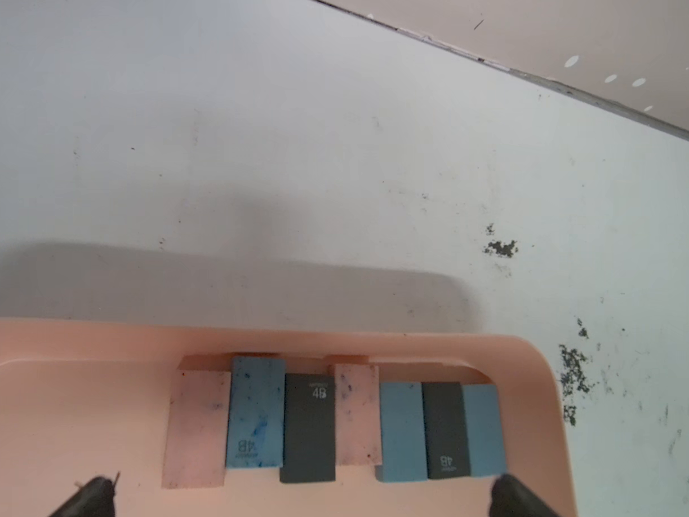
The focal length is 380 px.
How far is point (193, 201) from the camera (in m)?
0.194
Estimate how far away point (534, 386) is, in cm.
19.8
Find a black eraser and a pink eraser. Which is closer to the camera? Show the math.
Black eraser: at (444, 400), depth ≈ 20.1 cm
Pink eraser: at (192, 446), depth ≈ 15.8 cm
Comparison: 15.8 < 20.1
Closer: pink eraser
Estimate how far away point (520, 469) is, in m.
0.201
